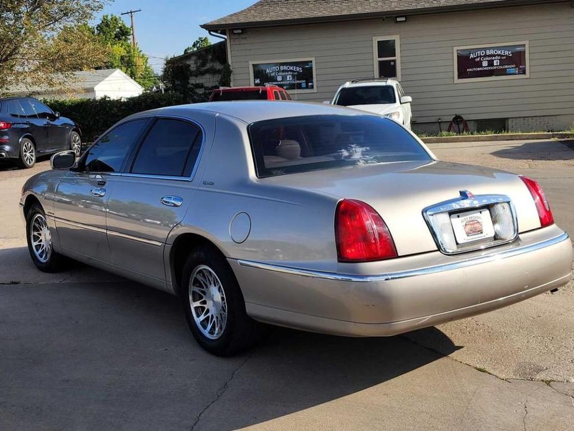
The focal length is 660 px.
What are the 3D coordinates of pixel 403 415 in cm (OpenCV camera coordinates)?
(60, 103, 339)

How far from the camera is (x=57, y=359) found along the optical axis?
429 cm

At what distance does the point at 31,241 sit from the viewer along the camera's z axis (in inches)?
258

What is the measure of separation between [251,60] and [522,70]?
8.30m

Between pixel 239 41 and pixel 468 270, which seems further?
pixel 239 41

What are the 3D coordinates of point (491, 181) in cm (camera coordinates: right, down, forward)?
(123, -21, 396)

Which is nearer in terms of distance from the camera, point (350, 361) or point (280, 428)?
point (280, 428)

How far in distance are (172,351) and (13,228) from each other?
5.36 metres

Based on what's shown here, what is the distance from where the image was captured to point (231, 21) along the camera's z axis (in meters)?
20.3

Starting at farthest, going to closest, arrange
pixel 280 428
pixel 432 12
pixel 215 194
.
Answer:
pixel 432 12 → pixel 215 194 → pixel 280 428

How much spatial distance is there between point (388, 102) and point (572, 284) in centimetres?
1027

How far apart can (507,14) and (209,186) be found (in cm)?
1798

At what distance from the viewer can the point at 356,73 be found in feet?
67.1

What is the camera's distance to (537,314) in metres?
4.82

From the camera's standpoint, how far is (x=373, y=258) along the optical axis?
3385mm

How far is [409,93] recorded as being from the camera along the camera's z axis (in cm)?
2042

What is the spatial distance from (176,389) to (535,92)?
18.8 m

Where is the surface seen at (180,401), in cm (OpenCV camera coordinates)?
(-59, 103, 364)

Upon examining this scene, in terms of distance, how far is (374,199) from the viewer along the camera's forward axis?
3531mm

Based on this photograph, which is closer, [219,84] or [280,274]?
[280,274]

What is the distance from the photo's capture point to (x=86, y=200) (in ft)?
17.6

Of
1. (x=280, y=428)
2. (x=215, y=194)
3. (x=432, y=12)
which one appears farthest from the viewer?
(x=432, y=12)

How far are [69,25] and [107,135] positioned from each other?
17.5m
